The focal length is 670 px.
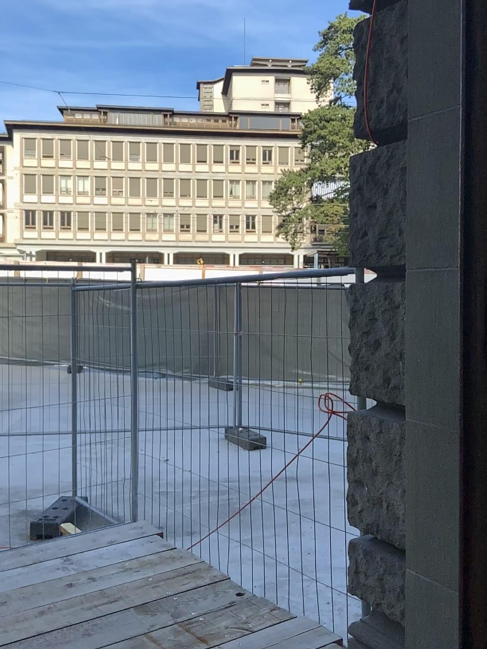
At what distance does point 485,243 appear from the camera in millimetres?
1806

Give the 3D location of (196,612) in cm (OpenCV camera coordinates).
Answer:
(-23, 142, 337)

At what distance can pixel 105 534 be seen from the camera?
14.9ft

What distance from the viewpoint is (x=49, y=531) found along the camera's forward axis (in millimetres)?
4875

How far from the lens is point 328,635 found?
3222 millimetres

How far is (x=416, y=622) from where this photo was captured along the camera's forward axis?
2266 millimetres

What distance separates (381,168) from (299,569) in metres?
3.04

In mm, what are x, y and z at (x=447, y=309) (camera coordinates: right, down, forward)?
(646, -49, 2111)

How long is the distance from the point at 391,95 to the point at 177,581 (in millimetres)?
2760

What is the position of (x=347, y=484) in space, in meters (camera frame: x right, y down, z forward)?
(0.41, 0.63, 2.68)

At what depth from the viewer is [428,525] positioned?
223cm

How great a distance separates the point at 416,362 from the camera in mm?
2298

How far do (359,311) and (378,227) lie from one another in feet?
1.14

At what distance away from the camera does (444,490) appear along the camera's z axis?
7.04ft

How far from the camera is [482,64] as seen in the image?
1.75 m
